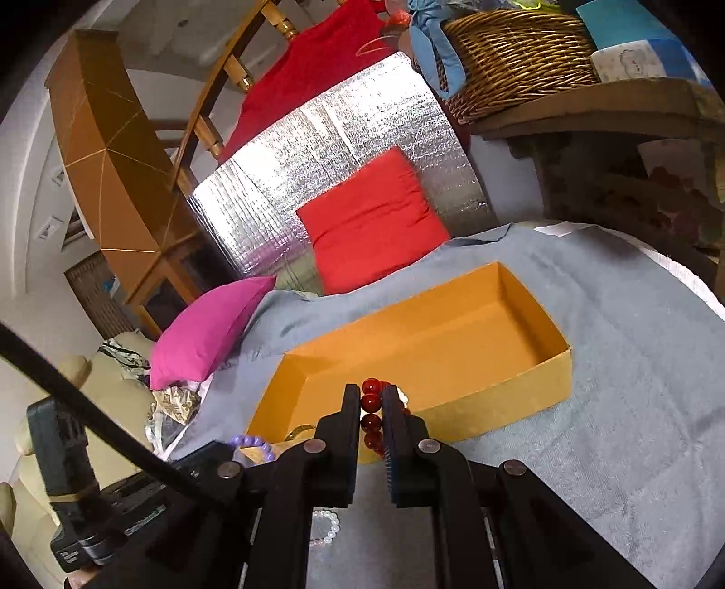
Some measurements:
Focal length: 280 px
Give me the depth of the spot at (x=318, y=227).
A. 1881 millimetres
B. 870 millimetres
B
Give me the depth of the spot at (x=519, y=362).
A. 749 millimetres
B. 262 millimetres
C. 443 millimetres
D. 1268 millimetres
B
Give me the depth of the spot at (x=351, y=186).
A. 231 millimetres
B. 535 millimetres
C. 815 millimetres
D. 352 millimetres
C
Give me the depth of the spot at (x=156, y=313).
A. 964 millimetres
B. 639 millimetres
A
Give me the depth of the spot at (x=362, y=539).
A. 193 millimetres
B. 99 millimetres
A
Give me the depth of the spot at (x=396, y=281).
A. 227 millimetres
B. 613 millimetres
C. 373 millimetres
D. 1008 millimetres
B
